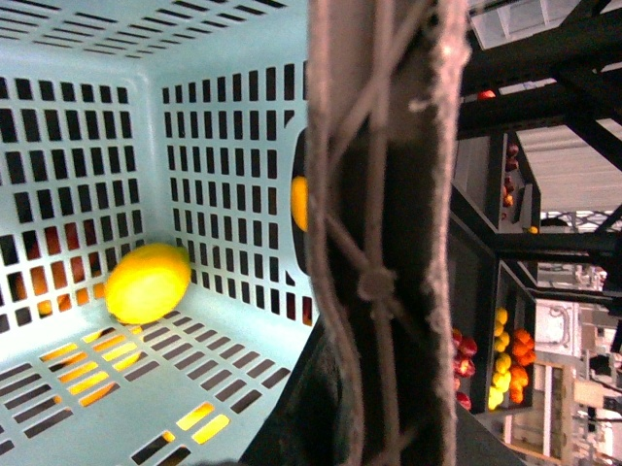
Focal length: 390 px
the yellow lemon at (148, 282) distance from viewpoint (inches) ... 11.8
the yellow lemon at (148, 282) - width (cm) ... 7.2
